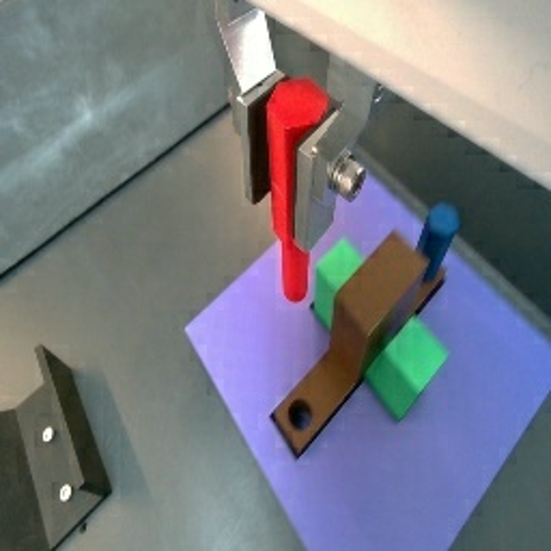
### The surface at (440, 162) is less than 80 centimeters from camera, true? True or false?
true

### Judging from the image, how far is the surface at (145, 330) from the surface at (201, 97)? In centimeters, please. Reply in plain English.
The distance separating the surface at (145, 330) and the surface at (201, 97) is roughly 27.6 centimeters.

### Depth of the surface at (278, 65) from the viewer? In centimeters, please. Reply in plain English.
Relative to the camera, the surface at (278, 65) sits at a depth of 51.5 centimeters.

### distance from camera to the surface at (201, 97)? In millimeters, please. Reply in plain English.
Along the camera's viewing axis, the surface at (201, 97) is 498 millimeters out.

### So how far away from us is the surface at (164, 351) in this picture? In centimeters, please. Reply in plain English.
The surface at (164, 351) sits 36.4 centimeters from the camera.

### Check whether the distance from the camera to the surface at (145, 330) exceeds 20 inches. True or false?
false

